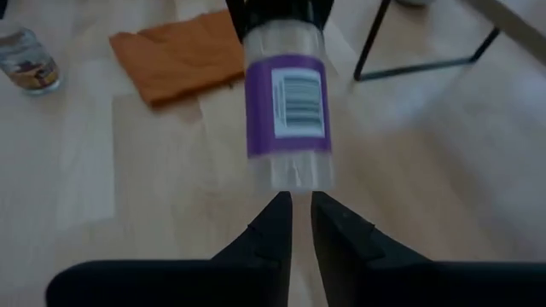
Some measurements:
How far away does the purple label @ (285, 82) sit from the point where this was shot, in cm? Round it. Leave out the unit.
14
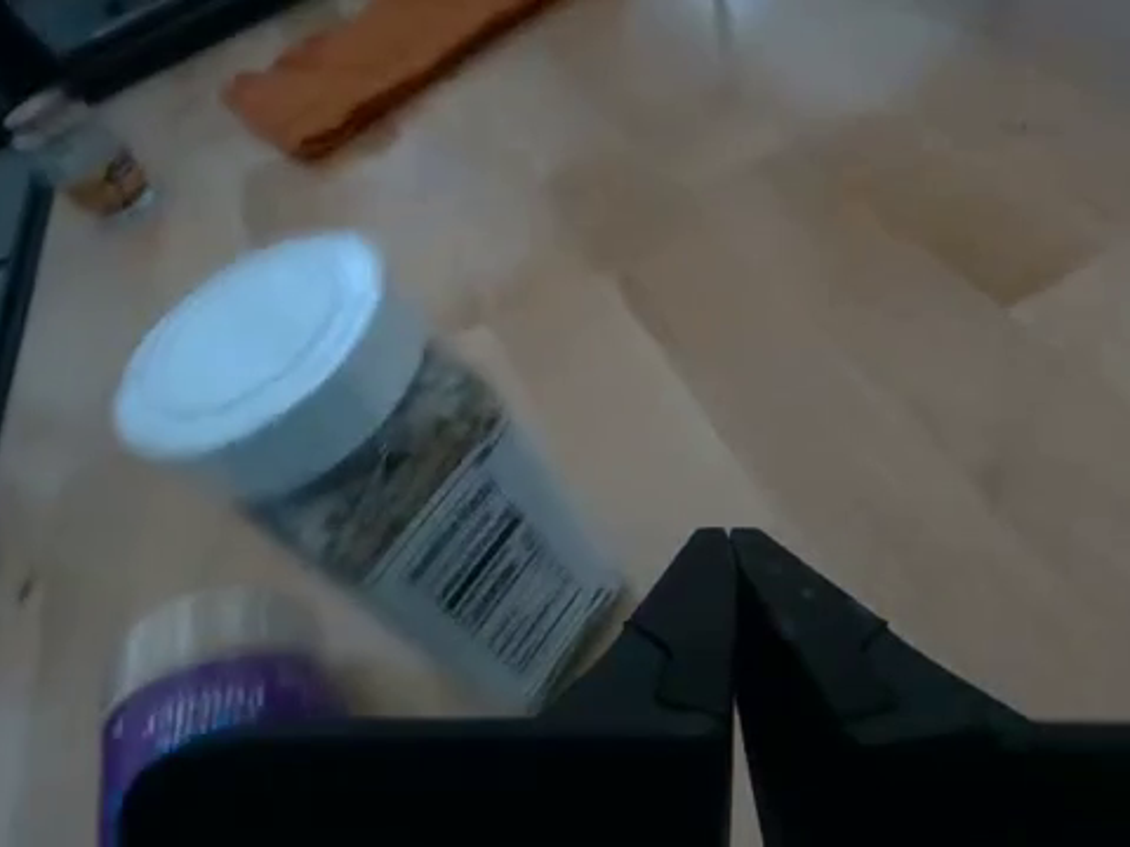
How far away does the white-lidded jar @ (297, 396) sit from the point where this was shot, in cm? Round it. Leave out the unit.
10
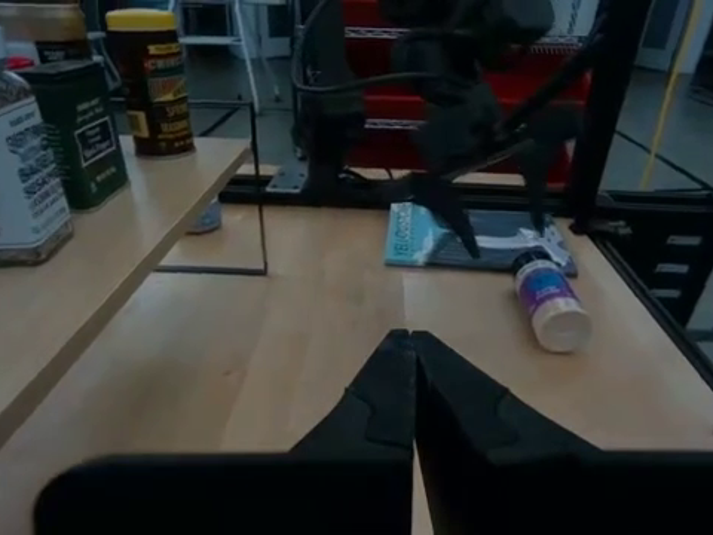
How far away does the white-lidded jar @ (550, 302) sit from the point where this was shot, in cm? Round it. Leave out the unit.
41
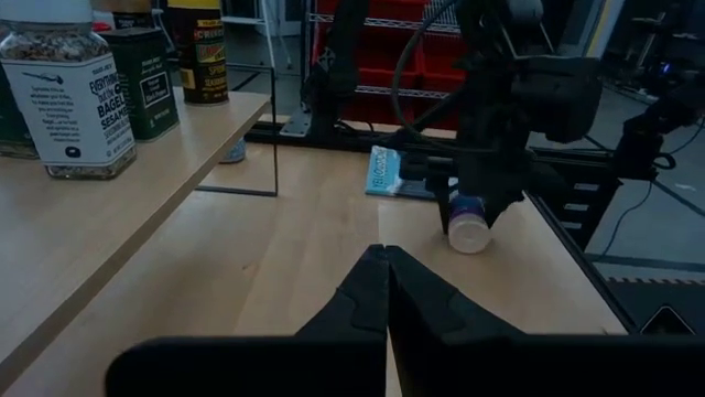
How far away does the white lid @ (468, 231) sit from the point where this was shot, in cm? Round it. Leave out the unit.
42
